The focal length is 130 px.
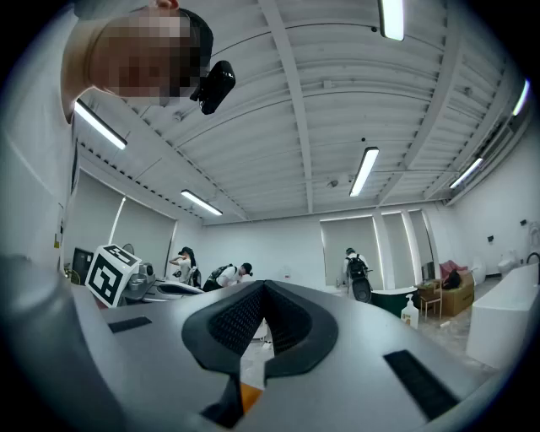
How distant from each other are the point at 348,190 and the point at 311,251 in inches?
67.24

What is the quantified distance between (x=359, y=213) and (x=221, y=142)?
3.58 m

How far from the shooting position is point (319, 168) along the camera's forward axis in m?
2.02

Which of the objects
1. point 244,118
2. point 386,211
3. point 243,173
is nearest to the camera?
point 244,118

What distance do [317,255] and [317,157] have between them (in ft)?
7.50

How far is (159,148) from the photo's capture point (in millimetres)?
1347

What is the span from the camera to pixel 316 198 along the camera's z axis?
9.711ft

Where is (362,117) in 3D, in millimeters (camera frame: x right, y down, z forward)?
(1122, -1195, 1108)

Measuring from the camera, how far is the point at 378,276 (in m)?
2.40

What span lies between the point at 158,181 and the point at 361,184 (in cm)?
401.7

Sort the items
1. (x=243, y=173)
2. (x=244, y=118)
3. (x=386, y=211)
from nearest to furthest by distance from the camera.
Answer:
(x=244, y=118)
(x=243, y=173)
(x=386, y=211)

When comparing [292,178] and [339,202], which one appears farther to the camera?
[339,202]

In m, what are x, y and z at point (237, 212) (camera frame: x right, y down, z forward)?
(-0.843, -0.112, 3.309)

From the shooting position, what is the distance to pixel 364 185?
2.35m

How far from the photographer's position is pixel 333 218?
3.24 m

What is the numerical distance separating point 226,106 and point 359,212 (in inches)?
145.25

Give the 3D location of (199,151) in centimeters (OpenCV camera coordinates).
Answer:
(-106.1, -98.8, 167.7)

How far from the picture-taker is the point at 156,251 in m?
2.80

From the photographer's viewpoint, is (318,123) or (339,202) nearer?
(318,123)

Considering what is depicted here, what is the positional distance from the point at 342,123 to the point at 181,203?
4.01 m

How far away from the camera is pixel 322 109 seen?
3.669 feet

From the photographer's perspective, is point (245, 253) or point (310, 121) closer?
point (310, 121)

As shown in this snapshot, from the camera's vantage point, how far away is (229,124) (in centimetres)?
132.5
